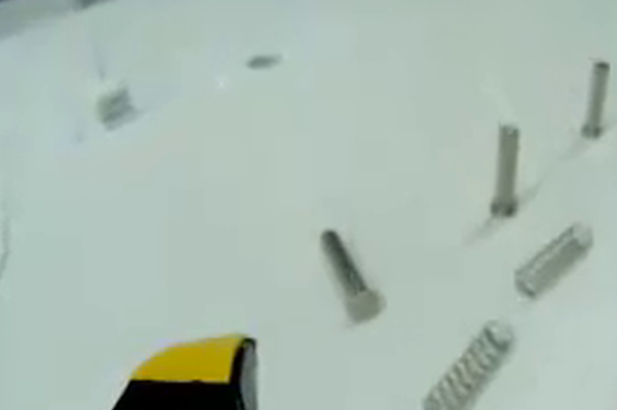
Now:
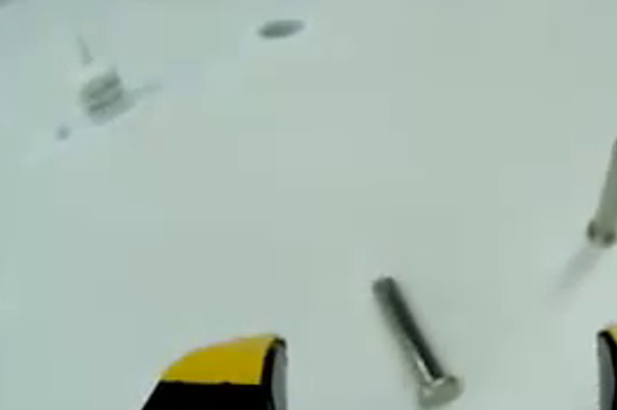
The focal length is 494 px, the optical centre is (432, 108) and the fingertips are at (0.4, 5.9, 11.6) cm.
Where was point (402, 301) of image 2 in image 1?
[343, 247]
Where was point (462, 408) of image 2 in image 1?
[382, 322]
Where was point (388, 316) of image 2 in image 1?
[331, 257]
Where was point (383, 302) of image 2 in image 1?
[328, 247]
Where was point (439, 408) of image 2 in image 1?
[365, 321]
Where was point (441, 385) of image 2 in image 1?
[366, 301]
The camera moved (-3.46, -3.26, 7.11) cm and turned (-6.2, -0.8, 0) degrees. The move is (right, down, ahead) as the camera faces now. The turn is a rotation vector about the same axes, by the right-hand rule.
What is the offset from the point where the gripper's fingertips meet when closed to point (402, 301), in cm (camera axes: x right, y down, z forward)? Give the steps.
Same point in image 1: (343, 247)
Lens distortion: small
Without the rotation = (343, 247) rotated by (6.2, 0.8, 0) degrees = (352, 191)
Shift in y = 191 - 301 = -110 px
Pixels from centre = 191 - 108 = 83 px
Depth = (focal length · move down - pixels from centre · move ahead) / shift = (494 · (-3.26) - 83 · 7.11) / (-110) = (-1610.44 - 590.13) / (-110) = -2200.57 / (-110) = 20.0 cm
Right of the camera ≈ -1.3 cm
Down from the camera ≈ 8.3 cm
Offset = (right, down, depth) - fingertips = (-1.3, 8.3, 20.0) - (0.4, 5.9, 11.6) = (-1.7, 2.4, 8.4) cm
Between the fingers? no
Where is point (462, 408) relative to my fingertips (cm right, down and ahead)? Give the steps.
Same point in image 1: (382, 322)
Lens distortion: too large to triangulate
Depth ≈ 16.0 cm
Right of the camera ≈ 1.1 cm
Down from the camera ≈ 11.3 cm
Offset = (right, down, depth) - fingertips = (1.1, 11.3, 16.0) - (0.4, 5.9, 11.6) = (0.7, 5.4, 4.4) cm
Between the fingers? no
